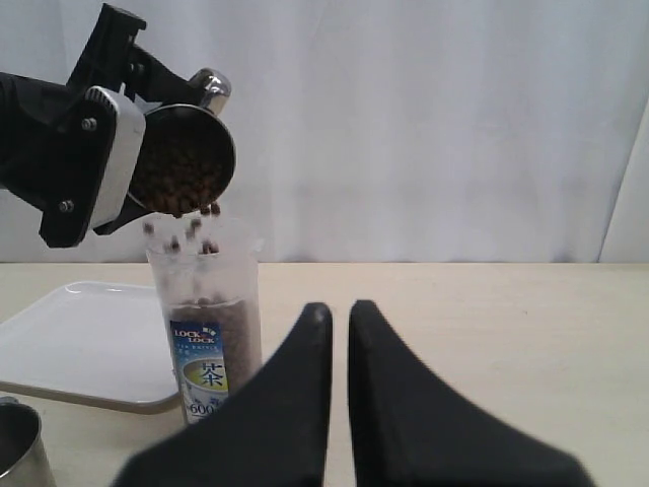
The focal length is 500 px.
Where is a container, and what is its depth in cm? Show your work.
Location: (208, 293)
Edges: (165, 321), (258, 300)
Span in pixels = √((258 − 165)² + (321 − 300)²) = 95 px
True span ≈ 7.0 cm
Distance from the camera = focal length × true span / span in pixels = 500 × 7.0 / 95 = 36.8 cm
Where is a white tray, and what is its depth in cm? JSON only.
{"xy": [91, 340], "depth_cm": 56.4}
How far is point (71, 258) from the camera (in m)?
0.773
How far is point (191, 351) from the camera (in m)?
0.377
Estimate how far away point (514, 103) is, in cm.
64.0
